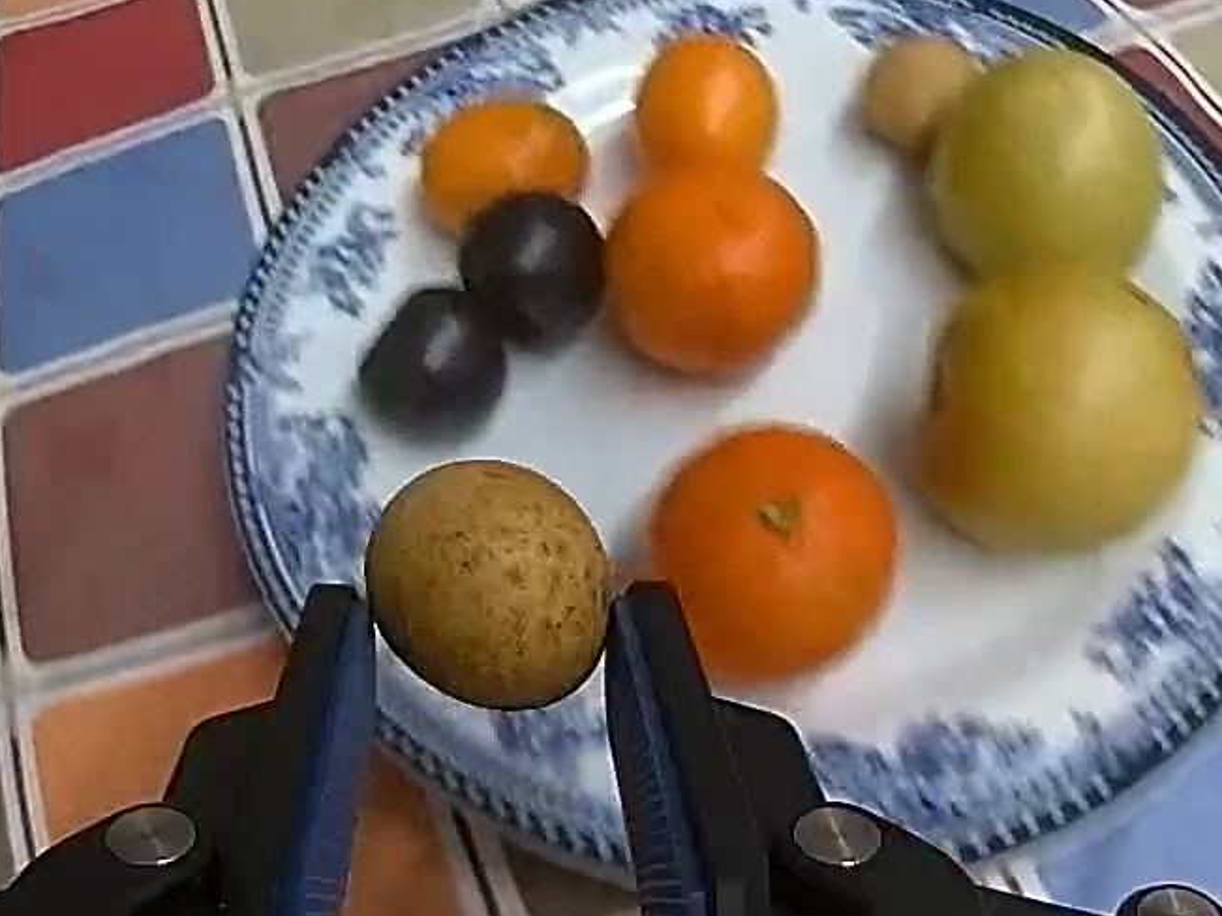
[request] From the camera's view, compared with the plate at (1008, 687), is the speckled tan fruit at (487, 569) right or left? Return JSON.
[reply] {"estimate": "left"}
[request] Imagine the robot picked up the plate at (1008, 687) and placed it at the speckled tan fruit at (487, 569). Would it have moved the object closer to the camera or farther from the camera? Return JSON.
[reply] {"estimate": "closer"}
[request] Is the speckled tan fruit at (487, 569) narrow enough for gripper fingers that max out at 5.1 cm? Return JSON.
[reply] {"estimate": true}
